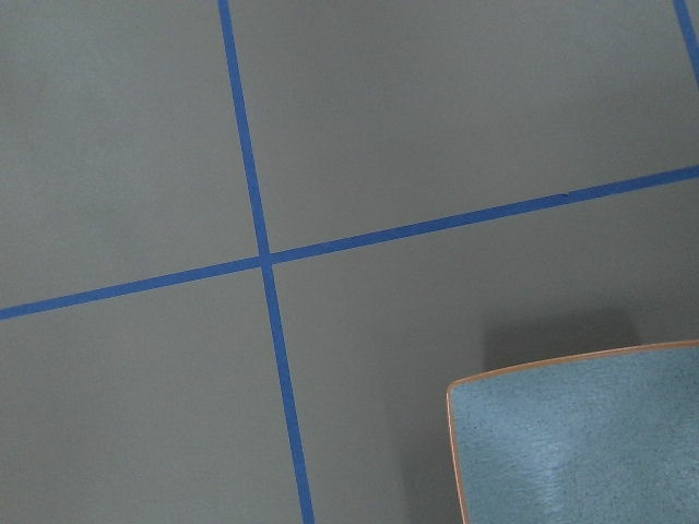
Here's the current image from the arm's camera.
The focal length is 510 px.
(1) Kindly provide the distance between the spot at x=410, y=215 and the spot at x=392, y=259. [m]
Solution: Approximately 0.042m
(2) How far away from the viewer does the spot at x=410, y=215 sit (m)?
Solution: Approximately 0.452m
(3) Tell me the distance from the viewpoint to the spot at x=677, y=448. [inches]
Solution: Approximately 14.0in
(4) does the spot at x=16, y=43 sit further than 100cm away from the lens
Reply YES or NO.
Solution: NO
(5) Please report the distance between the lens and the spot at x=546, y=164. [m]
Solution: Approximately 0.442m
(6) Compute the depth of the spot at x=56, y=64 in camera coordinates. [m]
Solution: Approximately 0.513m
